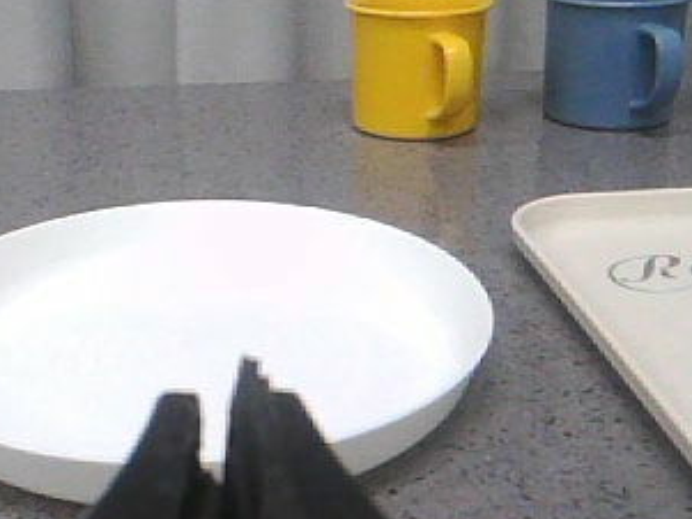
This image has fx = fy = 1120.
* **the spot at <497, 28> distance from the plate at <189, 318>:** 42.4 cm.
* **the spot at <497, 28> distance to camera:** 74.6 cm.
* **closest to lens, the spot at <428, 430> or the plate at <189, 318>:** The spot at <428, 430>.
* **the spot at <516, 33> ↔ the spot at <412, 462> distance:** 49.6 cm.
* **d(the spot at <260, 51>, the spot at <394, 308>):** 36.9 cm.
